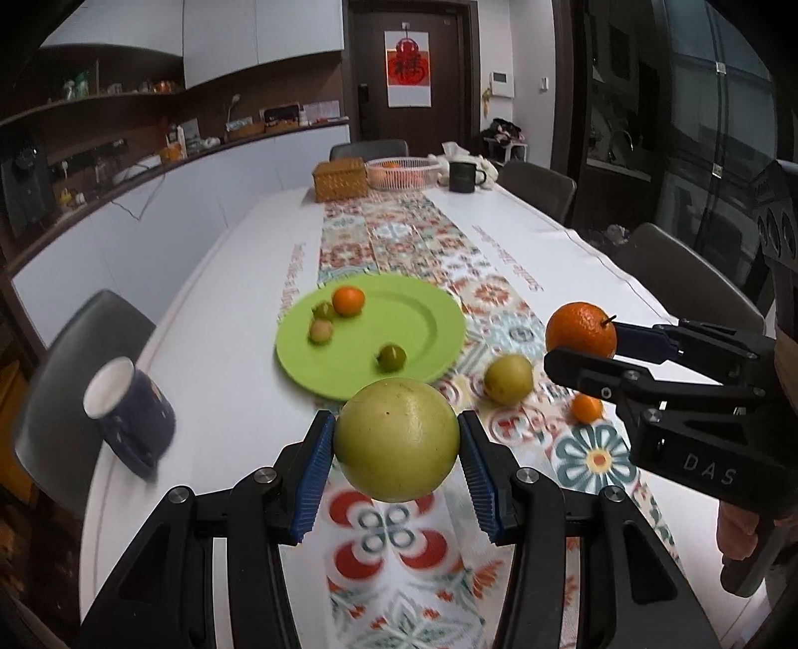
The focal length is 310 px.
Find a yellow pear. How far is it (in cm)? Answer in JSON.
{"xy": [509, 377], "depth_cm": 25.5}
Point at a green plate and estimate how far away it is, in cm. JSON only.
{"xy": [414, 320], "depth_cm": 37.4}
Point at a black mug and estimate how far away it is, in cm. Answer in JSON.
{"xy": [463, 176], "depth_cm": 81.4}
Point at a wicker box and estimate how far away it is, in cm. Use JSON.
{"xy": [340, 179], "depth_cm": 78.5}
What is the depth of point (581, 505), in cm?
6.4
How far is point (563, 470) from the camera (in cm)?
22.1
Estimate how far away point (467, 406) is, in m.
0.282
